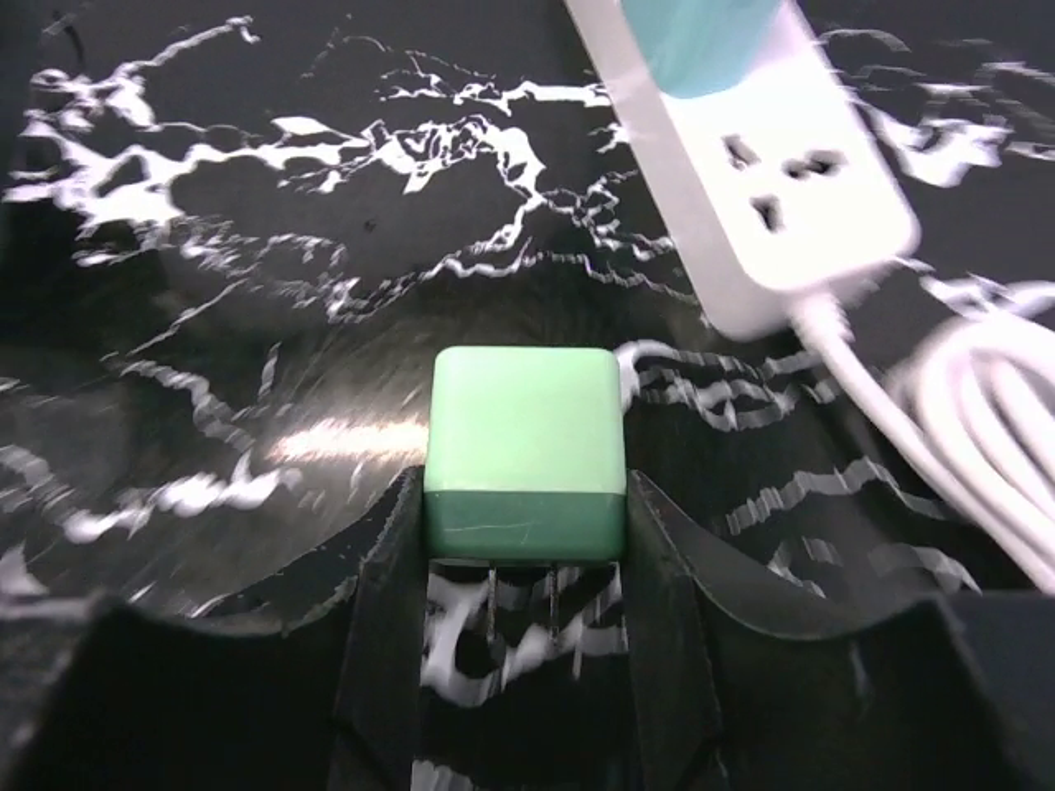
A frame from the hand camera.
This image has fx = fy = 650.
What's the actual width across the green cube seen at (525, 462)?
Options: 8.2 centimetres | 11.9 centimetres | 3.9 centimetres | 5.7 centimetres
3.9 centimetres
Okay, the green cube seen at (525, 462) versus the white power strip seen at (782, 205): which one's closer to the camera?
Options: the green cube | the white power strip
the green cube
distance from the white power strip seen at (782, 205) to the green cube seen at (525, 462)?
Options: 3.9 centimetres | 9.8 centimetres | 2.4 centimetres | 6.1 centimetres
9.8 centimetres
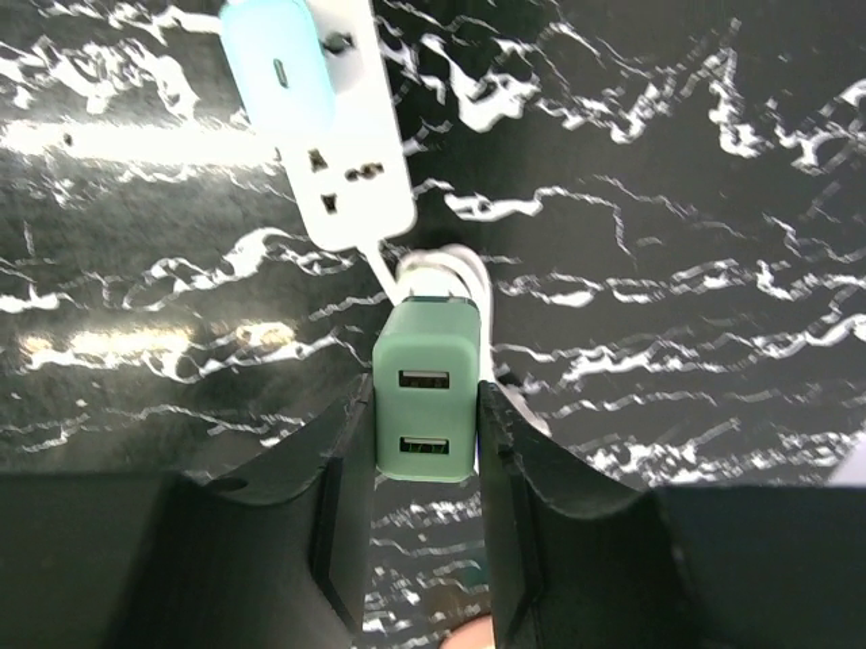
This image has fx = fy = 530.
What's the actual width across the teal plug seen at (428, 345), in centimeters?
2.5 centimetres.
